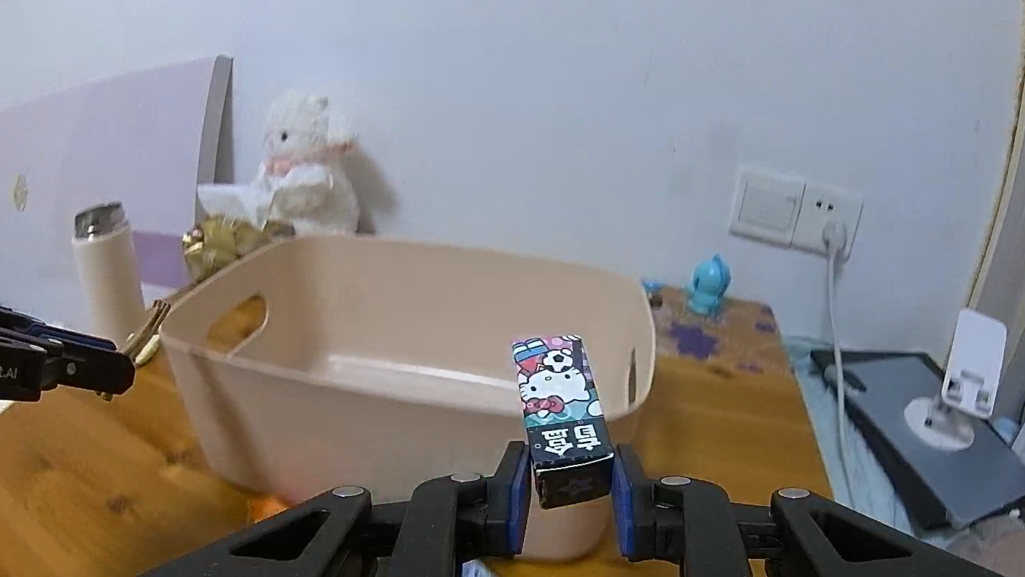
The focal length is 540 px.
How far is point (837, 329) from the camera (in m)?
0.72
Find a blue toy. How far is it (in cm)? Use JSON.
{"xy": [713, 277], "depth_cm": 62.9}
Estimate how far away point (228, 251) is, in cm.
56.1
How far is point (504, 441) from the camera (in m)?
0.24
